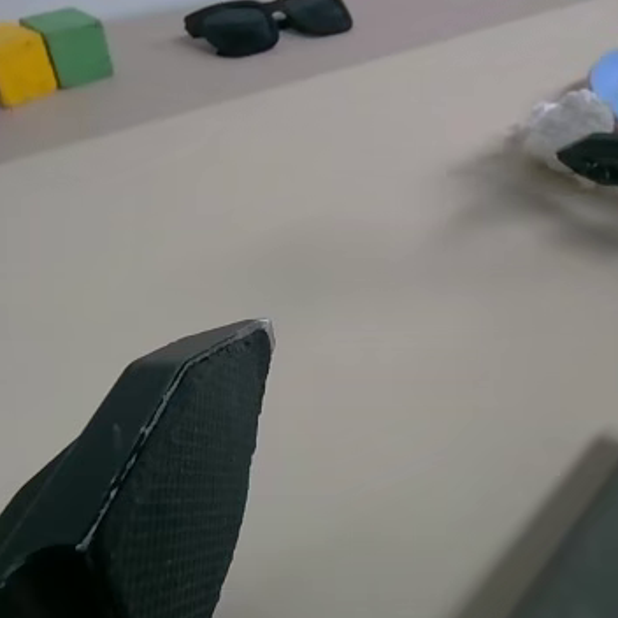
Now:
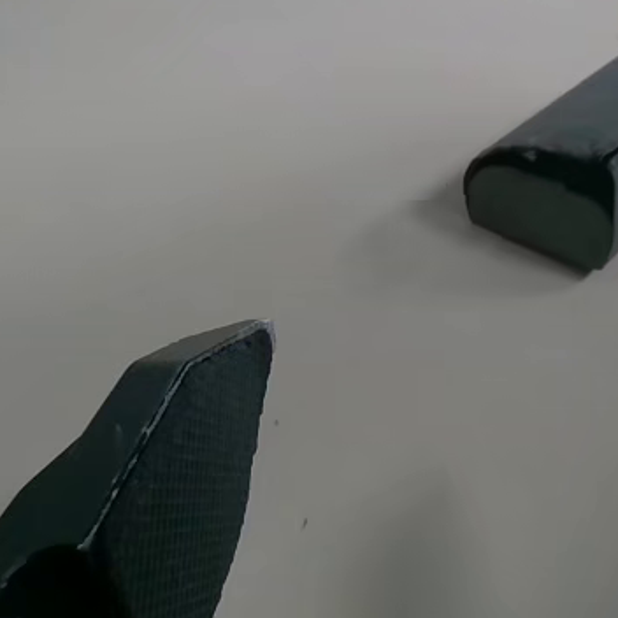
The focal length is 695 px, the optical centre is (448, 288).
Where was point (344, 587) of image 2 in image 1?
out of view
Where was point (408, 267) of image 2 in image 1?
out of view
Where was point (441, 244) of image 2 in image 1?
out of view
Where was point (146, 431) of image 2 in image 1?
on the gripper
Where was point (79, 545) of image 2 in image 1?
on the gripper
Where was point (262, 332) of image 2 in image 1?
on the gripper
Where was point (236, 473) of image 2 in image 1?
on the gripper
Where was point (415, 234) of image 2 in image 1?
out of view
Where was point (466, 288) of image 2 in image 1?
out of view
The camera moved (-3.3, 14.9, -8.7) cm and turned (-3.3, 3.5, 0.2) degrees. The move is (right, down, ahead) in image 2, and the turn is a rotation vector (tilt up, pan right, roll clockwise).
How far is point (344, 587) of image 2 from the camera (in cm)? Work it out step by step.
Match in image 1: out of view, so can't triangulate
Depth by eye ~ 14.5 cm
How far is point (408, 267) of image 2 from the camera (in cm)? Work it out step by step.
Match in image 1: out of view, so can't triangulate
Depth by eye ~ 22.8 cm
